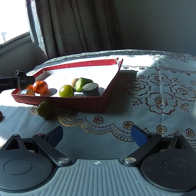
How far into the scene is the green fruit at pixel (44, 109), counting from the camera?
Maybe 202 millimetres.

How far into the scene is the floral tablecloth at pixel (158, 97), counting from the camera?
Maybe 201 millimetres.

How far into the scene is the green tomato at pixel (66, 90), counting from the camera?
Maybe 234 millimetres.

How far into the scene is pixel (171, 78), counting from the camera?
Maybe 251 millimetres.

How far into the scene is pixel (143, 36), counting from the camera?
Maybe 983 millimetres.

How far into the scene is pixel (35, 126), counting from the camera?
Maybe 197 millimetres.

